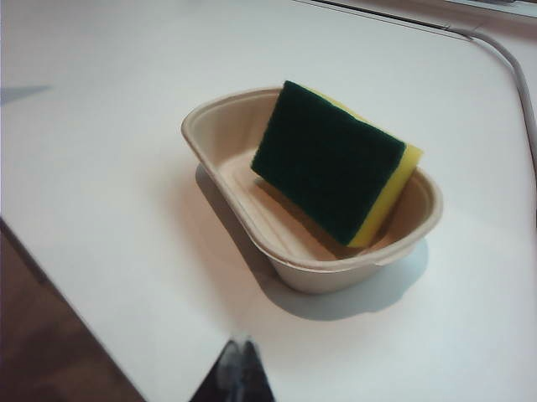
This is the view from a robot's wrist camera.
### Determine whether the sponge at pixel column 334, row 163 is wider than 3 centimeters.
Yes

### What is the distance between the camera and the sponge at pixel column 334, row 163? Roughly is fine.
~24 centimeters

